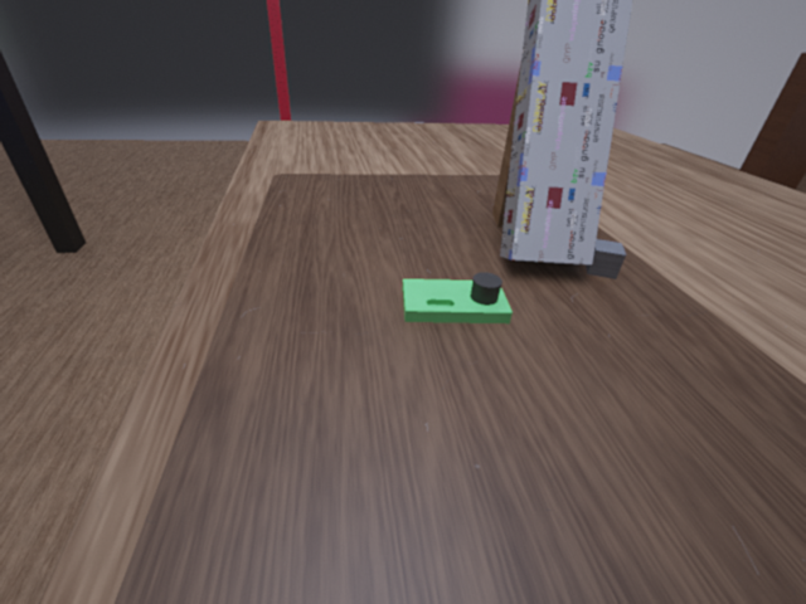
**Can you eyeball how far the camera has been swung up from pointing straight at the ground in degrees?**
approximately 55 degrees

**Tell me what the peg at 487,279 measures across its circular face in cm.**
approximately 2.2 cm

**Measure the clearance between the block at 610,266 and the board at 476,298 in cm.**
approximately 10.1 cm

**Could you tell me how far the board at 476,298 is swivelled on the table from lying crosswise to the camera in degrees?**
approximately 2 degrees

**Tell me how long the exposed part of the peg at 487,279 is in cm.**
approximately 1.6 cm

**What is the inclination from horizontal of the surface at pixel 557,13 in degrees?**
approximately 66 degrees

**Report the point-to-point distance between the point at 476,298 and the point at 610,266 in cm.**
approximately 15.0 cm

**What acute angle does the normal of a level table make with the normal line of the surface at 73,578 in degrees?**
approximately 0 degrees

